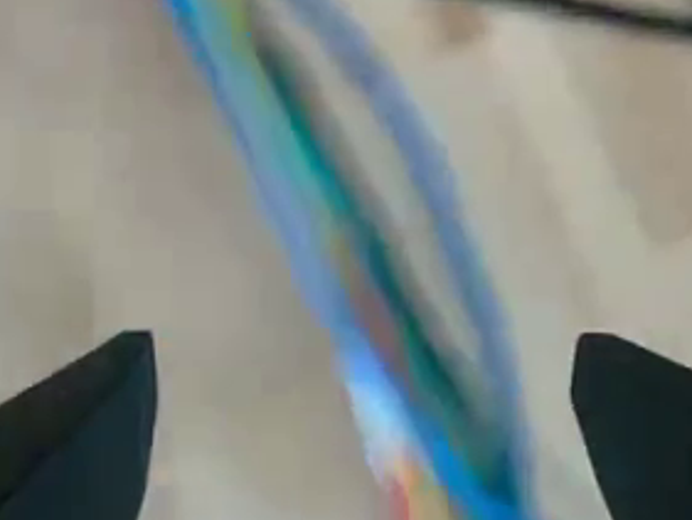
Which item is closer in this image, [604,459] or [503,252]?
[604,459]

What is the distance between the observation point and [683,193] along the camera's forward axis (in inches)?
7.47

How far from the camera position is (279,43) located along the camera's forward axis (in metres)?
0.15

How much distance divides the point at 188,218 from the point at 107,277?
0.02m

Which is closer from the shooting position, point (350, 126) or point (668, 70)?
point (350, 126)

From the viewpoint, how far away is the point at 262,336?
147 mm

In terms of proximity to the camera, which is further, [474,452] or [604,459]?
[474,452]

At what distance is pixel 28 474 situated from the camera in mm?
65

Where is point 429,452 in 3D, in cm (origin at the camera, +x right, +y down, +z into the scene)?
(1.6, 3.8, 16.0)

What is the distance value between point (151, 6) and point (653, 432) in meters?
0.11

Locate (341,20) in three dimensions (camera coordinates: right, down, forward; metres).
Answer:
(-0.001, -0.047, 0.156)

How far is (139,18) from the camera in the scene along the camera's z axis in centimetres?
13.9

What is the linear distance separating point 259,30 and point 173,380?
6.7 centimetres

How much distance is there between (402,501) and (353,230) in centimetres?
5.3

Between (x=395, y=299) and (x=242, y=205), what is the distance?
0.04 metres

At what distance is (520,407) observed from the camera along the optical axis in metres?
0.17

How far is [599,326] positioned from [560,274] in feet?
0.05

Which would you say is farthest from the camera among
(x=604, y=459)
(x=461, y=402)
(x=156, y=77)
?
(x=461, y=402)

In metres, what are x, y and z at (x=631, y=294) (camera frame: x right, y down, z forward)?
(0.063, 0.008, 0.182)

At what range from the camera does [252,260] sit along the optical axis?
0.15m

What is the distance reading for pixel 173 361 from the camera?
0.14 metres

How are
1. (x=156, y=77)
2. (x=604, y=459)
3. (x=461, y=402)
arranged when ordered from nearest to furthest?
(x=604, y=459), (x=156, y=77), (x=461, y=402)

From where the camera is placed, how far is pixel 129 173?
138 mm
